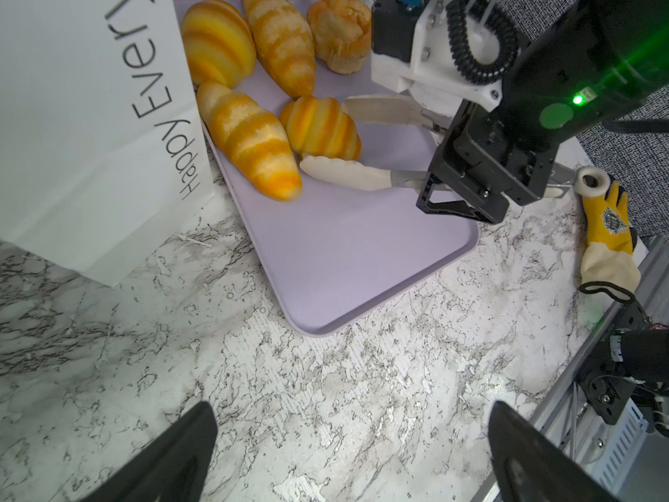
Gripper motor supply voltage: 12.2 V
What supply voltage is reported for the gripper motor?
12.2 V
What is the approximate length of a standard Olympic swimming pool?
50 metres
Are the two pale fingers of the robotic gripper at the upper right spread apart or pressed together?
The two pale fingers are spread apart.
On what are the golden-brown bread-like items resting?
They are resting on a light purple tray.
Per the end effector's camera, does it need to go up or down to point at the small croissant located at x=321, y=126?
up
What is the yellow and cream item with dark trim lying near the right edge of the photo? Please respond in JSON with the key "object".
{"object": "glove"}
